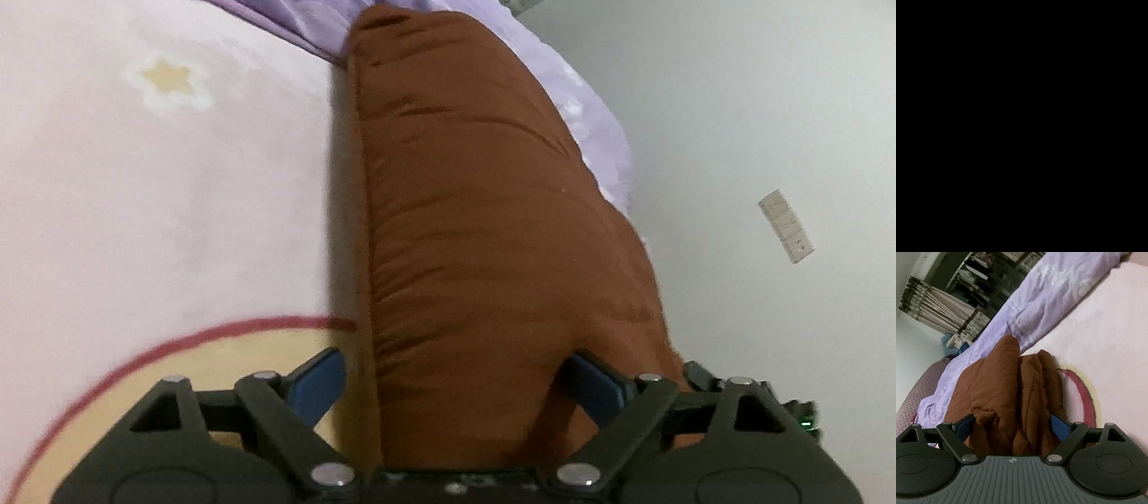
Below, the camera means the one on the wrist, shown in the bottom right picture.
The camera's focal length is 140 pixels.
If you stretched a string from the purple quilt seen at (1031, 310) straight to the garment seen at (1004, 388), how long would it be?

About 313 mm.

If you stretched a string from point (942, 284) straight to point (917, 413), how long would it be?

About 2712 mm.

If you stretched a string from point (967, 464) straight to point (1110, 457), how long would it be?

About 64 mm.

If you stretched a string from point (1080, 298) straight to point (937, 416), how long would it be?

About 1119 mm.

